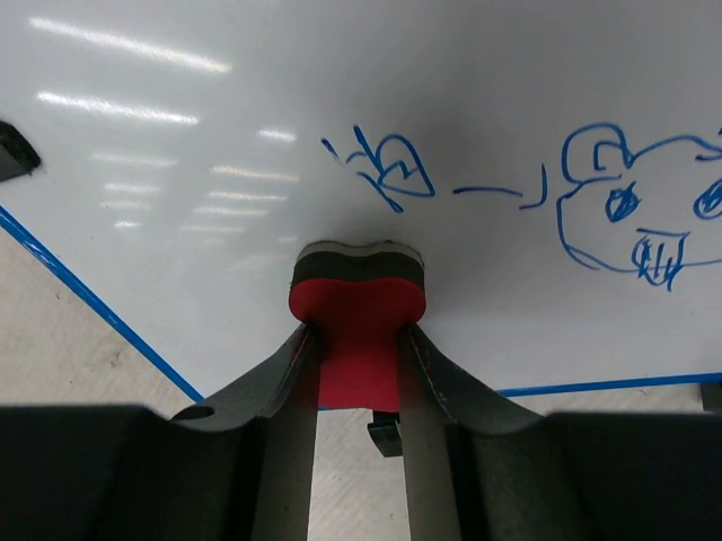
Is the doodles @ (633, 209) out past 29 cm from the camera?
No.
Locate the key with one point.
Key not visible.
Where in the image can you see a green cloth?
Not in the image.
